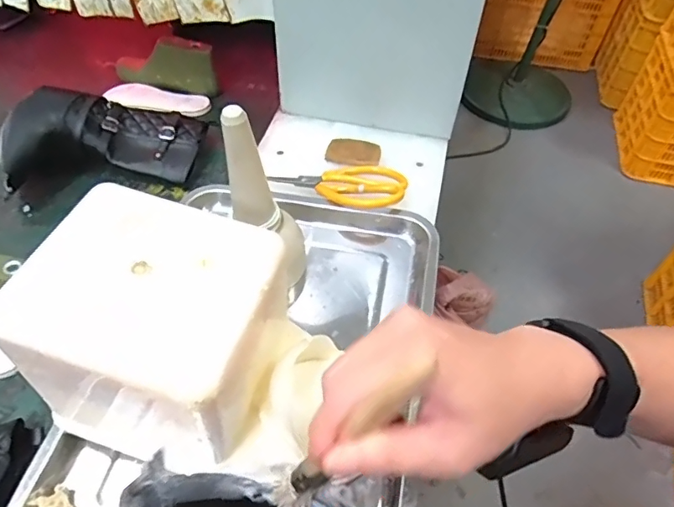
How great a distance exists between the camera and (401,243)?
54.4cm

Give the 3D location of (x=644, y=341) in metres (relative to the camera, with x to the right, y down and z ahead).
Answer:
(0.171, 0.049, 0.278)

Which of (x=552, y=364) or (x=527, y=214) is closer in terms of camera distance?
(x=552, y=364)

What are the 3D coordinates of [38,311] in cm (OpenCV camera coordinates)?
(-17.3, 3.4, 29.0)

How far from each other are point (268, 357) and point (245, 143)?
0.173 metres

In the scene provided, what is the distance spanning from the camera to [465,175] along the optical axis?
1.678 m

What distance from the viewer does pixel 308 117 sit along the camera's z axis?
2.286 ft

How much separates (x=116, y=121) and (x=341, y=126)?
30.0 cm

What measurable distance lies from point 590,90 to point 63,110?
2390 mm

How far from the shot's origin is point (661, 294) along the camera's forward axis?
56.81 inches

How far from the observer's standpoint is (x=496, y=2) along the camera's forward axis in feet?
7.664

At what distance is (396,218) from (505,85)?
1.864 metres

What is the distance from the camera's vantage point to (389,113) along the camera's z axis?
2.226 ft

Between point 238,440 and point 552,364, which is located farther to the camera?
point 238,440

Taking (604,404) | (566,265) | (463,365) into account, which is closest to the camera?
(463,365)

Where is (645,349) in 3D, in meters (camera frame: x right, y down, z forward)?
(0.169, 0.052, 0.274)

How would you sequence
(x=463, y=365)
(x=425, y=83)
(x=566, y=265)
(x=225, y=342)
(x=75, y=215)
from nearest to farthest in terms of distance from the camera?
(x=463, y=365)
(x=225, y=342)
(x=75, y=215)
(x=425, y=83)
(x=566, y=265)

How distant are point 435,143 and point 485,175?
1146 millimetres

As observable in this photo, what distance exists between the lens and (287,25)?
2.051ft

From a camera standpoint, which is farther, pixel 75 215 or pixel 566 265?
pixel 566 265

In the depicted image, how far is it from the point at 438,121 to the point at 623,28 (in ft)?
6.966

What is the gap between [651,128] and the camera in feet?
5.949

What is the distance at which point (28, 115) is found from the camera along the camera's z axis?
0.614 meters
